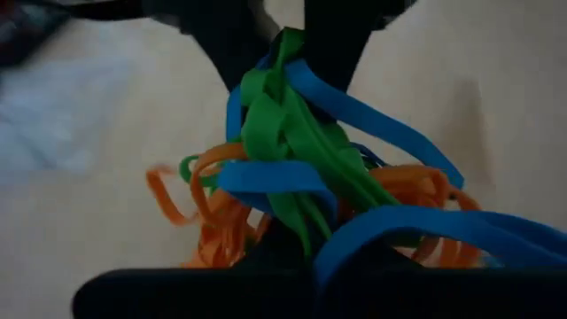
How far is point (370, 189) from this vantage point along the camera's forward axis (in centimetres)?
8.2

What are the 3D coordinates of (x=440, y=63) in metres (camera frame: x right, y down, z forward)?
(0.140, -0.089, 0.257)

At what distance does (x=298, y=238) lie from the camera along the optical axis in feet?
0.240

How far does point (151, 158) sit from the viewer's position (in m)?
0.276

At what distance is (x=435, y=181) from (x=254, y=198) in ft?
0.192

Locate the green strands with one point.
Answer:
[297, 217]

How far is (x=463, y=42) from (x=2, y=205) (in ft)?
1.573

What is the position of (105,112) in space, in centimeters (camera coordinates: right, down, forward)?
(-22.1, -6.1, 34.9)

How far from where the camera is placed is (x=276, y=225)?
0.080m

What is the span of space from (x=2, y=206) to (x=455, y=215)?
393 millimetres

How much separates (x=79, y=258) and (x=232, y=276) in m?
0.251

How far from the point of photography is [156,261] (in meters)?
0.204

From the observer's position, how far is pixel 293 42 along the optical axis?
8.9 cm

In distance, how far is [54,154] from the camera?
32.1 cm

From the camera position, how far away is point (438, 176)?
92mm

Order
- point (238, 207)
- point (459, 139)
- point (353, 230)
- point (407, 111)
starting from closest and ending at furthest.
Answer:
point (353, 230), point (238, 207), point (459, 139), point (407, 111)

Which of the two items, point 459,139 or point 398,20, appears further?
point 398,20

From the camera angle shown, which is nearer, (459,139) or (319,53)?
(319,53)
